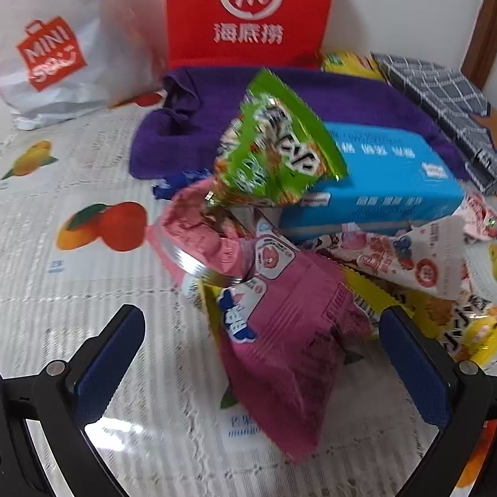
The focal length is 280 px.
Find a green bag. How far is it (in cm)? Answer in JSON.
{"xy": [277, 147], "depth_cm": 13.7}
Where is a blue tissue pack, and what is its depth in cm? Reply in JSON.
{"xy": [374, 179], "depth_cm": 17.7}
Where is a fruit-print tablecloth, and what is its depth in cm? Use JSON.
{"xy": [38, 276], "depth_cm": 16.7}
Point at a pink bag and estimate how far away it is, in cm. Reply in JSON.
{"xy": [295, 349], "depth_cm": 10.2}
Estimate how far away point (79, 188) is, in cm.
22.9
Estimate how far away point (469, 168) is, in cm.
30.0
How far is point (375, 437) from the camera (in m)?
0.12
